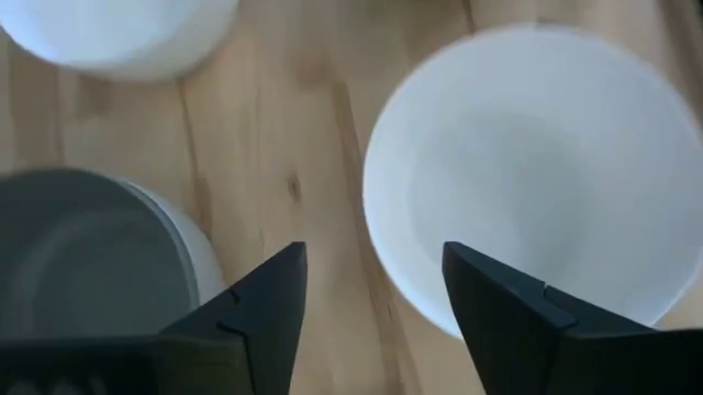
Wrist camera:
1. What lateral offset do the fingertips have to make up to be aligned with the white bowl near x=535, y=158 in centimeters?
Right by 10.7cm
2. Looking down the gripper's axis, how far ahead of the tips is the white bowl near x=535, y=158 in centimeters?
12.5cm
